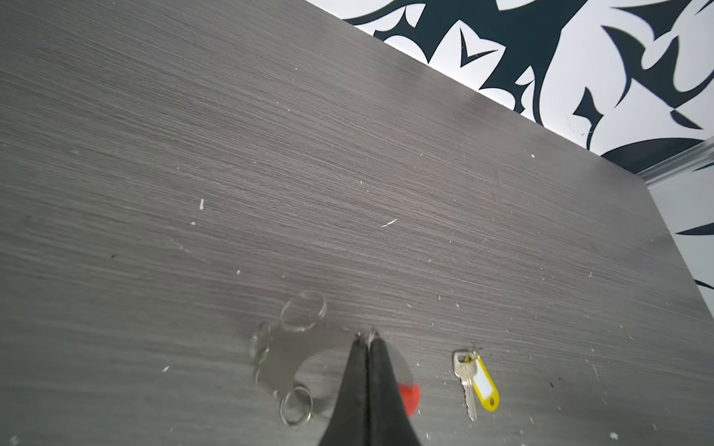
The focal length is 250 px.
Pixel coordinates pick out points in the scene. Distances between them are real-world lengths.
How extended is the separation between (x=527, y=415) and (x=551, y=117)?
563mm

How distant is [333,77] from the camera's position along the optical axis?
363 millimetres

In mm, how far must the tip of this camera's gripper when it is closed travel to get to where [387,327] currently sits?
155

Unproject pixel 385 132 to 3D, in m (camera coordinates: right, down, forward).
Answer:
(0.027, -0.107, 0.353)

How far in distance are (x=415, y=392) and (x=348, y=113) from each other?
0.311 m

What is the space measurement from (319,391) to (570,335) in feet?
1.058

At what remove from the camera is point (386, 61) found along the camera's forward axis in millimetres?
429

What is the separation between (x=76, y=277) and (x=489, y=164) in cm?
48.4

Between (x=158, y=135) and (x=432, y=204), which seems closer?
(x=158, y=135)

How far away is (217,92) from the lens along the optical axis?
279mm

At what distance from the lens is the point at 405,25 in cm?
45.5

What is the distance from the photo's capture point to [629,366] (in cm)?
33.5

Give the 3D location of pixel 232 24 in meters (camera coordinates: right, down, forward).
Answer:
(-0.179, -0.235, 0.332)

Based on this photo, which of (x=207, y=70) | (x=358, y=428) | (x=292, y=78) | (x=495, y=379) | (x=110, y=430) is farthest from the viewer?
(x=292, y=78)

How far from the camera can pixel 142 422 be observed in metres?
0.157

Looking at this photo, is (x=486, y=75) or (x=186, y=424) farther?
(x=486, y=75)

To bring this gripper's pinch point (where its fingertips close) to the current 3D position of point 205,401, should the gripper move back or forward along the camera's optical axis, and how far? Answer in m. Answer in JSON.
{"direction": "forward", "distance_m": 0.077}

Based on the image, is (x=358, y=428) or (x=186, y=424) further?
(x=186, y=424)

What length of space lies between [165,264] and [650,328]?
0.640m

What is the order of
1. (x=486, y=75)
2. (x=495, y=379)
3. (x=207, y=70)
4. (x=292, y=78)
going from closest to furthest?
(x=495, y=379), (x=207, y=70), (x=292, y=78), (x=486, y=75)

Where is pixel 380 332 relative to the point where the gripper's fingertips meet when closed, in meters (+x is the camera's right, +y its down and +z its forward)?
(0.014, 0.054, 0.140)

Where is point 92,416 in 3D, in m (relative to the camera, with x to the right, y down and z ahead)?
(-0.165, 0.115, 0.151)

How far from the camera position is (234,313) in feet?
0.650

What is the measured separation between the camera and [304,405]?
19.0cm

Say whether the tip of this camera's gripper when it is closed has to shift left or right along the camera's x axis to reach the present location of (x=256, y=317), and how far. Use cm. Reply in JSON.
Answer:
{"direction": "left", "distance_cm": 8.9}

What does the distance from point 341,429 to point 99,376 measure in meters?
0.197

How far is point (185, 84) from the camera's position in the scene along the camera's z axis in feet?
0.880
